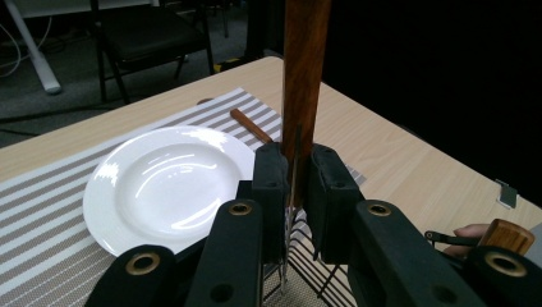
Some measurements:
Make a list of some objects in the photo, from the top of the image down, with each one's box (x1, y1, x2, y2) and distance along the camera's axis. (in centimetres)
- striped placemat: [0, 88, 281, 306], 29.1 cm
- white plate: [83, 125, 254, 256], 35.9 cm

